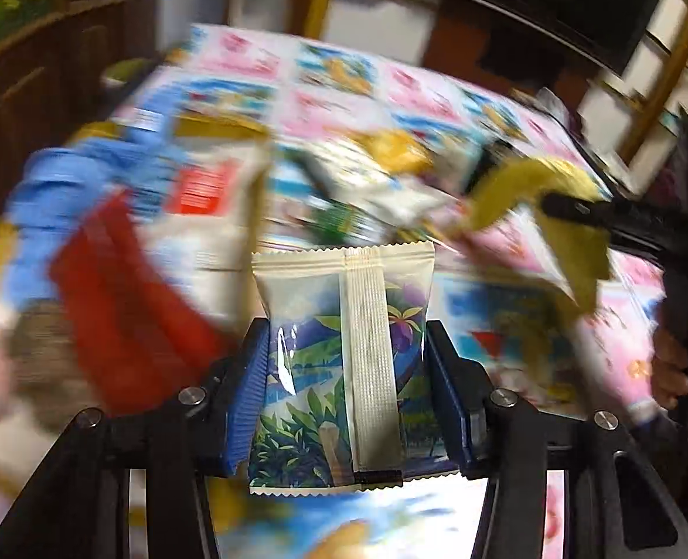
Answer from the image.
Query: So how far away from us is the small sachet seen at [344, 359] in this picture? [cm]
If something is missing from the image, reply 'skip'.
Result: About 10.4 cm.
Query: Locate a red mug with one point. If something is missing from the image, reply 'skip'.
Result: skip
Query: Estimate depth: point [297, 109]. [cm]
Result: About 40.6 cm.
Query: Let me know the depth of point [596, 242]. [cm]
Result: About 22.5 cm.
